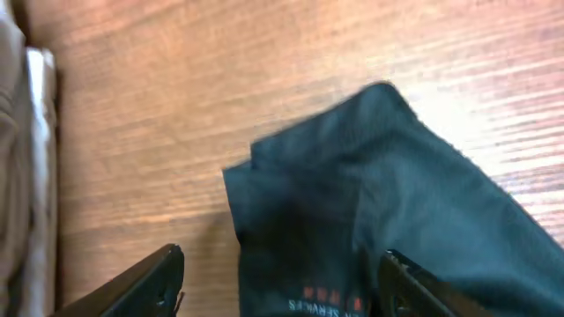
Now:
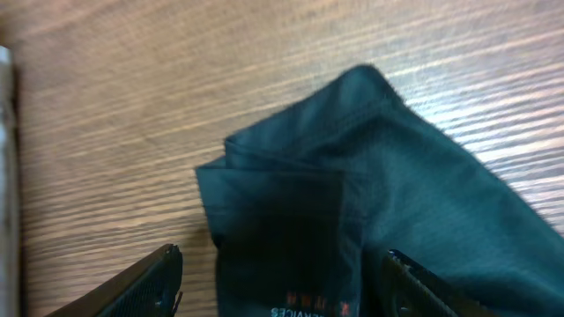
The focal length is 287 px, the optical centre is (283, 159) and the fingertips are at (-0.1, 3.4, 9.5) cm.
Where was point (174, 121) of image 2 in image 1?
[203, 127]
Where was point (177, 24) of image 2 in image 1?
[209, 37]
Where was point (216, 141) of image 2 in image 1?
[243, 145]
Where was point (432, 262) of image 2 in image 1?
[435, 264]
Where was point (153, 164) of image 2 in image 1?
[183, 164]
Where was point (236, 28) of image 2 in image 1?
[264, 43]
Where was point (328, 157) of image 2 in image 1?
[345, 164]
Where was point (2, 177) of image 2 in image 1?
[45, 171]
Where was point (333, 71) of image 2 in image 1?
[353, 86]
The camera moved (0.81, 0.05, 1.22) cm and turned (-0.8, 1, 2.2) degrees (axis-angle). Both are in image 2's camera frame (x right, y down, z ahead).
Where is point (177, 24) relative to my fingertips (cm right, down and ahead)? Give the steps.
Same point in image 1: (209, 37)
Lens distortion: small
With the camera's turn undone = (209, 37) rotated by (0.8, -1, -2.2) degrees = (198, 35)
Disparity in x = 198 - 177 = 21 px
Pixels from centre = 198 - 283 = -85 px
Depth = (focal length * move right - pixels from centre * move ahead) / disparity = (287 * 0.81 - (-85) * 1.22) / 21 = (232.47 - (-103.7)) / 21 = 336.17 / 21 = 16.0 cm
Right of the camera = (x - centre x) * depth / focal length = (177 - 283) * 16.0 / 287 = -5.9 cm
Down from the camera = (y - centre y) * depth / focal length = (24 - 159) * 16.0 / 287 = -7.5 cm
From the fingertips = (right, down, depth) - fingertips = (-5.9, -7.5, 16.0) - (-0.1, 3.4, 9.5) = (-5.8, -10.9, 6.5) cm
Would closing now pinch that exact spot? no
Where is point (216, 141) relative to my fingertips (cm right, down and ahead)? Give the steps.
Same point in image 1: (243, 145)
Lens distortion: small
With the camera's turn undone = (243, 145) rotated by (0.8, -1, -2.2) degrees = (237, 143)
Disparity in x = 237 - 216 = 21 px
Pixels from centre = 237 - 283 = -46 px
Depth = (focal length * move right - pixels from centre * move ahead) / disparity = (287 * 0.81 - (-46) * 1.22) / 21 = (232.47 - (-56.12)) / 21 = 288.59 / 21 = 13.7 cm
Right of the camera = (x - centre x) * depth / focal length = (216 - 283) * 13.7 / 287 = -3.2 cm
Down from the camera = (y - centre y) * depth / focal length = (141 - 159) * 13.7 / 287 = -0.9 cm
From the fingertips = (right, down, depth) - fingertips = (-3.2, -0.9, 13.7) - (-0.1, 3.4, 9.5) = (-3.1, -4.3, 4.2) cm
Would closing now pinch that exact spot? no
